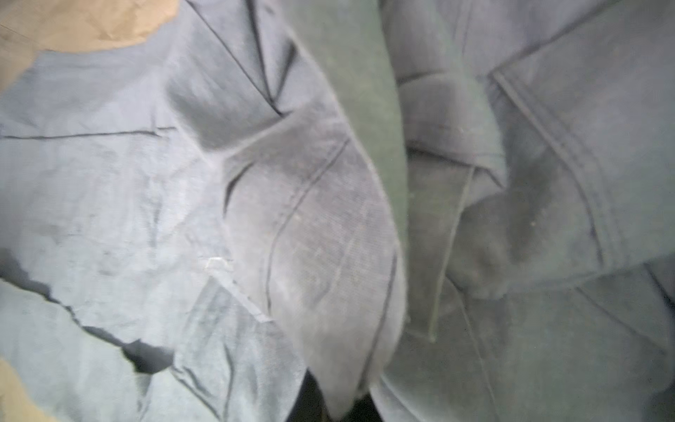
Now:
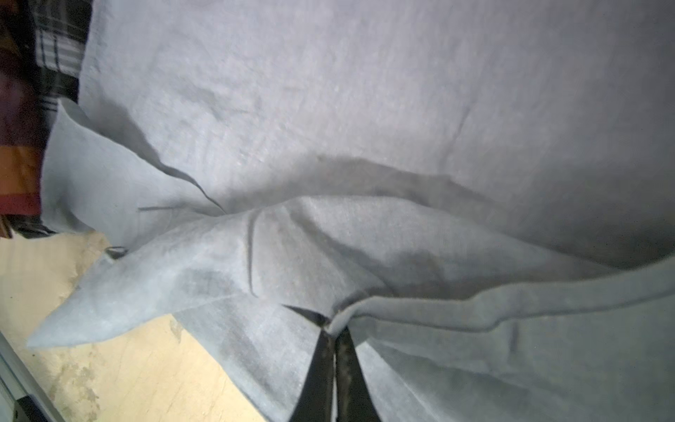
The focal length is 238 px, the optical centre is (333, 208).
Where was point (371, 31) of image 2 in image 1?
[124, 175]
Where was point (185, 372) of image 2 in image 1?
out of view
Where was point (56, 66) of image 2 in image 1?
out of view
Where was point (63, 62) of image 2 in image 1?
out of view
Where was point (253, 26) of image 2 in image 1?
[75, 181]
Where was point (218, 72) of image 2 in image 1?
[60, 212]
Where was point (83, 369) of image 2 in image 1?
out of view
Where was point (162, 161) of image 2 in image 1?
[31, 279]
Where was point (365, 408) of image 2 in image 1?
on the gripper
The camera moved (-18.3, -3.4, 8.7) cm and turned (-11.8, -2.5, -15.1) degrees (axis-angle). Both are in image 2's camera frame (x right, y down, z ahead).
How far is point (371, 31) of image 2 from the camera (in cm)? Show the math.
Match in image 1: (124, 175)
Lens distortion: small, but non-square pixels can throw off triangulation
Depth: about 12.3 cm
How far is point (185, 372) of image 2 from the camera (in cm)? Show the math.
Match in image 1: out of view, so can't triangulate
Depth: about 18.2 cm
